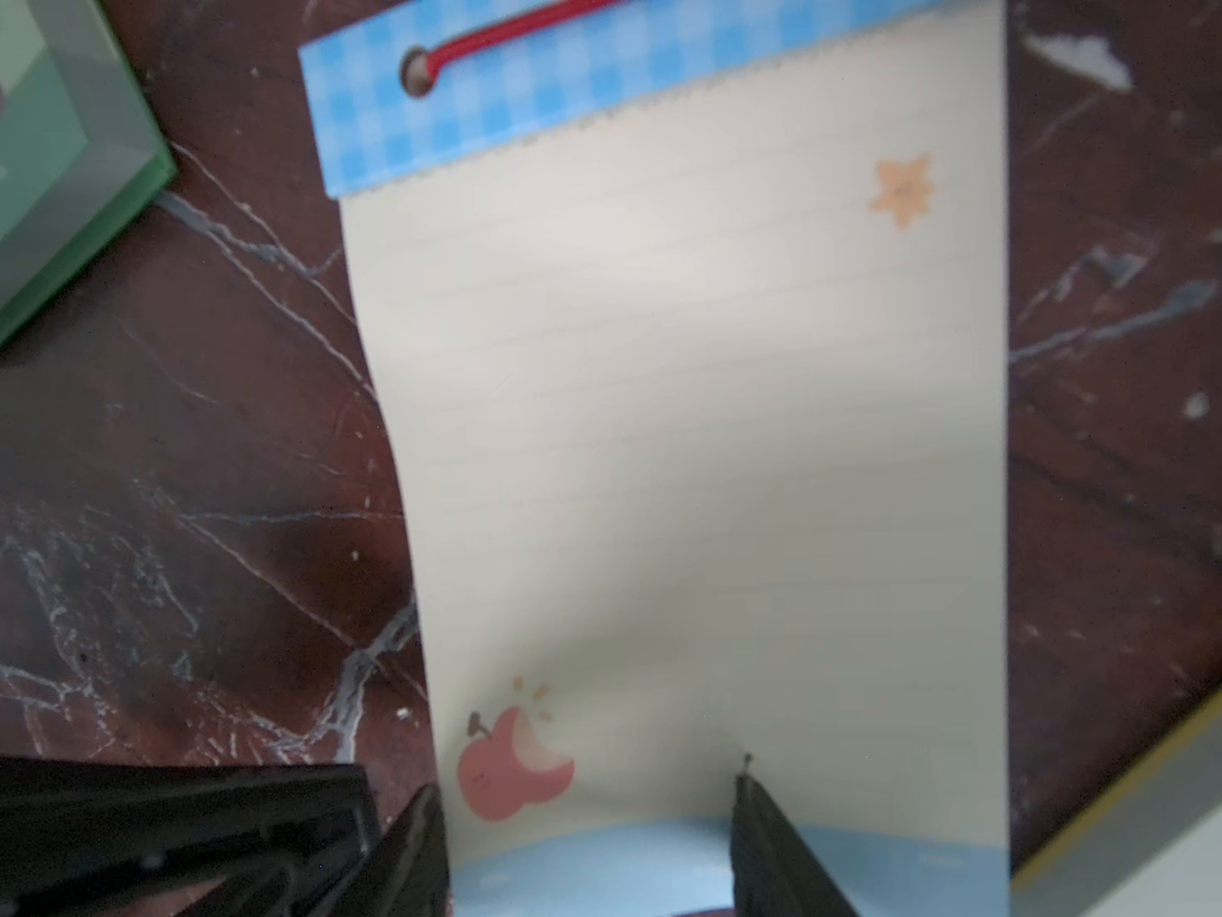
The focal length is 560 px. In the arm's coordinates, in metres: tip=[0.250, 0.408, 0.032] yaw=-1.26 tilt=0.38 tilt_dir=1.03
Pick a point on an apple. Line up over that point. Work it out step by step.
Apple: pixel (512, 774)
Spot straight below the gripper: (594, 793)
Offset right in the picture: about -0.015 m
Offset up in the picture: about 0.002 m
Picture right, in the arm's axes = (cos(yaw), sin(yaw)) = (cos(-1.26), sin(-1.26)) = (0.306, -0.952)
Picture up, in the arm's axes = (-sin(yaw), cos(yaw)) = (0.952, 0.306)
Move = offset right * picture right + offset up * picture up = -0.015 * (0.306, -0.952) + 0.002 * (0.952, 0.306) = (-0.003, 0.015) m
New position = tip + move = (0.250, 0.408) + (-0.003, 0.015) = (0.247, 0.423) m
Distance to move = sqrt((-0.003)^2 + 0.015^2) = 0.015 m
Already lined up (within 0.02 m)? 0.015 < 0.02, so yes
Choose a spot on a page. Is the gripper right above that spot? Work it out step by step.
Page: pixel (684, 313)
Spot straight below the gripper: (594, 793)
Offset right in the picture: about 0.013 m
Offset up in the picture: about 0.076 m
Picture right, in the arm's axes = (cos(yaw), sin(yaw)) = (cos(-1.26), sin(-1.26)) = (0.306, -0.952)
Picture up, in the arm's axes = (-sin(yaw), cos(yaw)) = (0.952, 0.306)
Move = offset right * picture right + offset up * picture up = 0.013 * (0.306, -0.952) + 0.076 * (0.952, 0.306) = (0.076, 0.011) m
New position = tip + move = (0.250, 0.408) + (0.076, 0.011) = (0.326, 0.419) m
Distance to move = sqrt(0.076^2 + 0.011^2) = 0.077 m
Lined up (within 0.02 m)? 0.077 >= 0.02, so no
